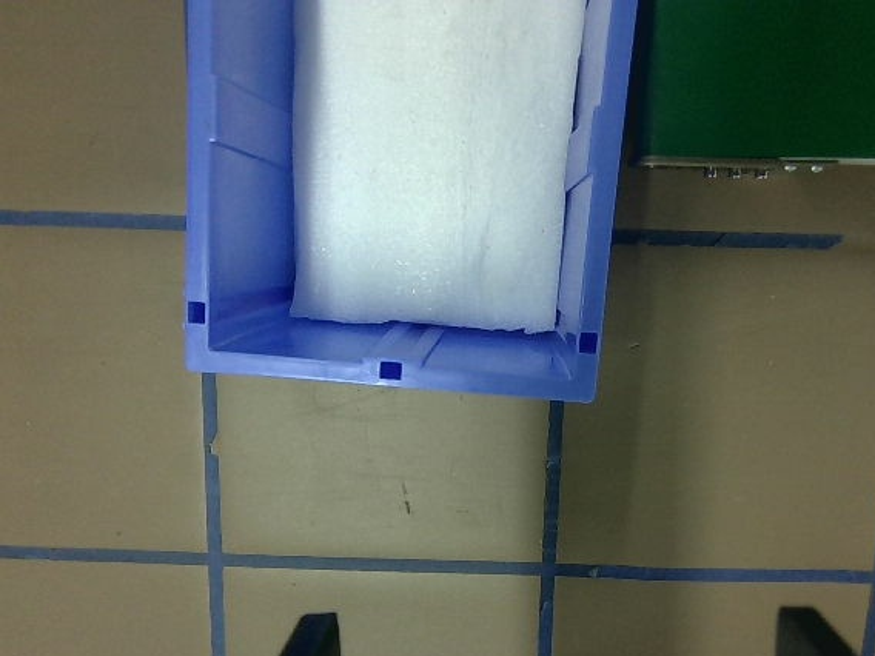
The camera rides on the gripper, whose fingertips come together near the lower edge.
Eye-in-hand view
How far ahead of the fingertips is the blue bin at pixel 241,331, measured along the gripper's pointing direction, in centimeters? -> 23.0 cm
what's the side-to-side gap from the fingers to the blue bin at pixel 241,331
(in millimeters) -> 152 mm to the left
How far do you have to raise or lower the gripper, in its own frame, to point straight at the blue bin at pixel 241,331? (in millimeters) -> 53 mm up
